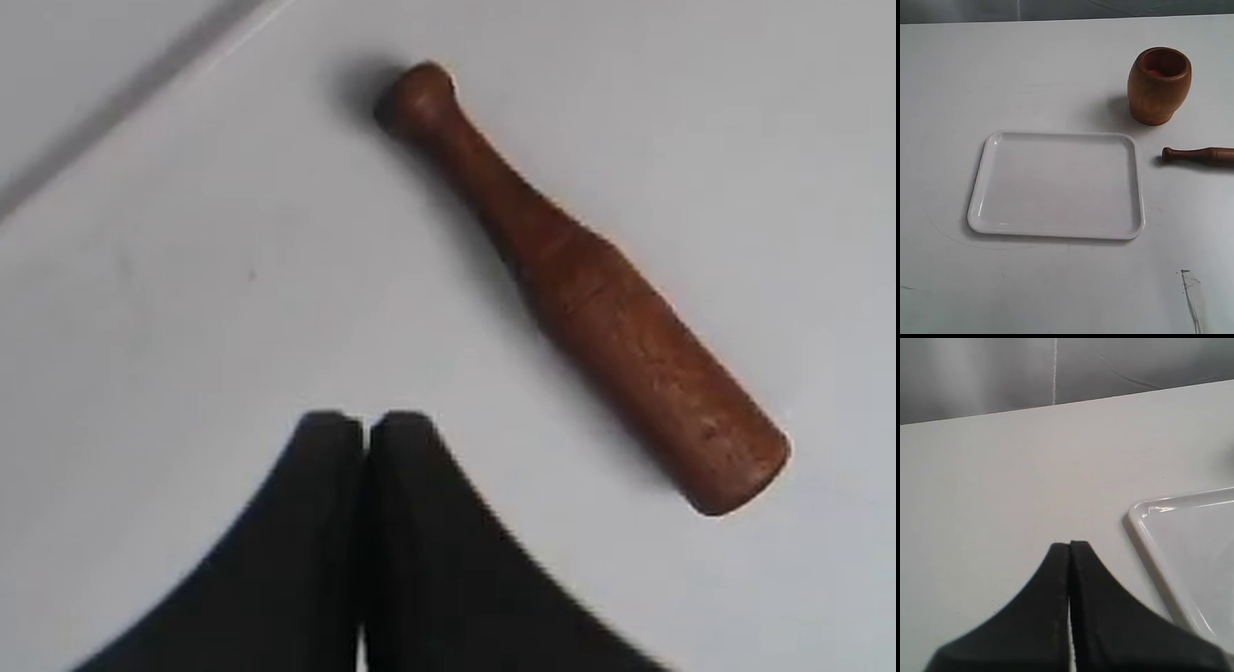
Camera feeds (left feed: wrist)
What's the straight distance from the pestle @ 585,289 over to point 520,24? Use centimeters.
About 8.4 centimetres.
Tell me how far into the scene point 809,387 sits, measured from the camera. Use centimeters.
About 33.3 centimetres.
I'd like the distance from the camera to the pestle @ 585,289. Use centimeters.
About 30.0 centimetres.
how far apart point 818,254 and point 689,399
Use centimeters.
About 6.5 centimetres.
How much is the distance from point 162,301 to point 753,533? Use centimeters.
About 17.7 centimetres.
What is the direct line distance between point 809,387 and point 537,662? Use centimeters.
About 27.7 centimetres.
Find the depth of point 520,24. Use centimeters.
About 32.9 centimetres.
Of the two, point 537,662 and point 162,301, which is closest to the camera?
Point 537,662.
